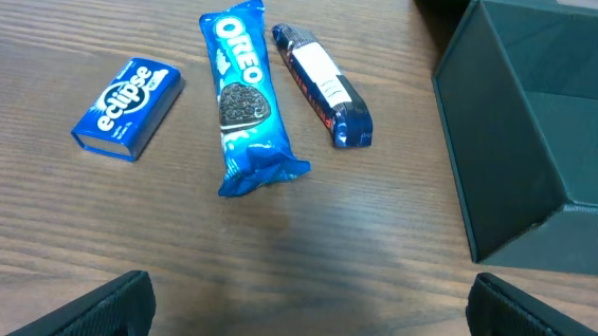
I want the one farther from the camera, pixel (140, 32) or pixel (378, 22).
pixel (378, 22)

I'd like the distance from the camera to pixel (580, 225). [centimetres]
16.2

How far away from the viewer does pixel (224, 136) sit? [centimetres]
21.2

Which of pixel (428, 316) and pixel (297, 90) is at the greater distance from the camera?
pixel (297, 90)

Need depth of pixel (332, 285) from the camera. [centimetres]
20.1

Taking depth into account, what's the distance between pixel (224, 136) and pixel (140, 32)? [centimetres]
17.7

